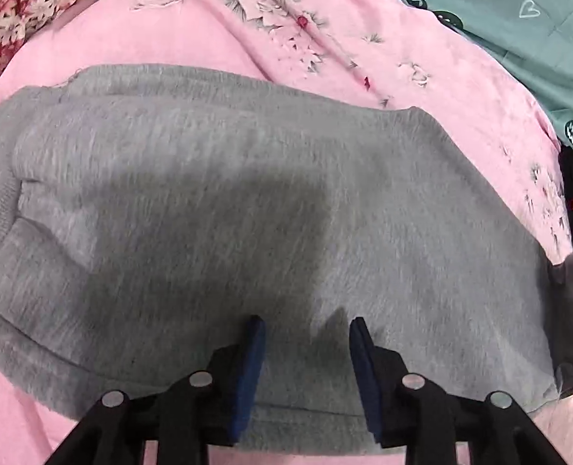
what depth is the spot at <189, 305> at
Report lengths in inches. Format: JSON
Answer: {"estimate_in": 4.3}
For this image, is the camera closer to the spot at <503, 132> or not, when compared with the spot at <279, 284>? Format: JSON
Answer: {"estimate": false}
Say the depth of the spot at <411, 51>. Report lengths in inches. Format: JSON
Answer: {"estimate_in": 11.8}
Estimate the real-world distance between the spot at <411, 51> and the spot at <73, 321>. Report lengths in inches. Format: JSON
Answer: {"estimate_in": 16.2}
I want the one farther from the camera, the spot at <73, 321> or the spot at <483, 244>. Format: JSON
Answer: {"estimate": "spot at <483, 244>"}
